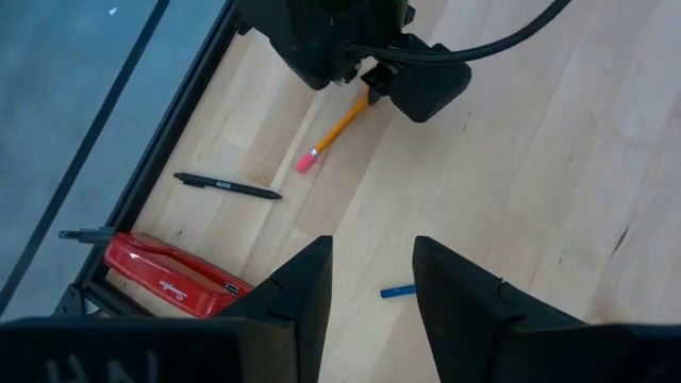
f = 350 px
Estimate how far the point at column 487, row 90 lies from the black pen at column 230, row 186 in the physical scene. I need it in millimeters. My estimate is 303 mm.
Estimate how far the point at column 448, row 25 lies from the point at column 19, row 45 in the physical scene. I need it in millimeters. My estimate is 2569 mm.
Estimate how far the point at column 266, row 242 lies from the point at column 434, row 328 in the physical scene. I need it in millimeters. My estimate is 318 mm.
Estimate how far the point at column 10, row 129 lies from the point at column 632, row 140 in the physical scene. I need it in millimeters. My estimate is 2567 mm.
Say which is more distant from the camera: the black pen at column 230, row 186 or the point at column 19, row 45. That would be the point at column 19, row 45.
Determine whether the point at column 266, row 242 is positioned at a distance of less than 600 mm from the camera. yep
